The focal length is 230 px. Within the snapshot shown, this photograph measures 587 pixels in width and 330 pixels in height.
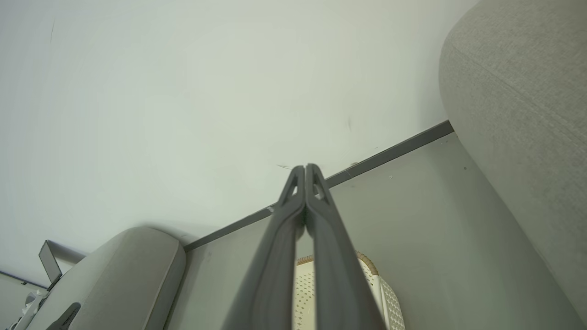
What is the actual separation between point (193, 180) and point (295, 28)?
604 millimetres

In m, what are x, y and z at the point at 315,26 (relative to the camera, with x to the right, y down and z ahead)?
(0.043, -0.271, 0.445)

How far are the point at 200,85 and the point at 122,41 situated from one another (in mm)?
182

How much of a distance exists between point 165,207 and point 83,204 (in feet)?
1.320

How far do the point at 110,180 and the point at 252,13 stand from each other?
0.815 m

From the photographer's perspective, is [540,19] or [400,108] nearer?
[540,19]

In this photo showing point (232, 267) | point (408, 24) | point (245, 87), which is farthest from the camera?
point (232, 267)

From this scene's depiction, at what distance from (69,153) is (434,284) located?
1.117 meters

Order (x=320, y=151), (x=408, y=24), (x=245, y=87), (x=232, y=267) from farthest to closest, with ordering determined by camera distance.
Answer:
(x=232, y=267) → (x=320, y=151) → (x=245, y=87) → (x=408, y=24)

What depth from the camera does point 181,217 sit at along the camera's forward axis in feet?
3.262

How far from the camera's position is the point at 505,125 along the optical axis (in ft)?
0.735

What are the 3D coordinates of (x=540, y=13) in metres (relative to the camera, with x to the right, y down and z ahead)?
(0.243, -0.148, 0.207)

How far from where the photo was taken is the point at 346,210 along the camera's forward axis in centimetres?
67.4

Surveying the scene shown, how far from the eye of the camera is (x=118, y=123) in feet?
2.134

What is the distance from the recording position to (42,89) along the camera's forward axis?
1.868 ft

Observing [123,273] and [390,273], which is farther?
[123,273]

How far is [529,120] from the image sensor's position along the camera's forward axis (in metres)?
0.192

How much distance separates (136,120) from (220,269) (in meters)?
0.638

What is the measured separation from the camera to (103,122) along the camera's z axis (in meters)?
0.651

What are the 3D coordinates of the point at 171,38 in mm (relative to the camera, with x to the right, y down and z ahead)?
(-264, -269, 481)

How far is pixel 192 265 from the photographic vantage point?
3.599ft

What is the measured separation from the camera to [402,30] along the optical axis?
437 millimetres
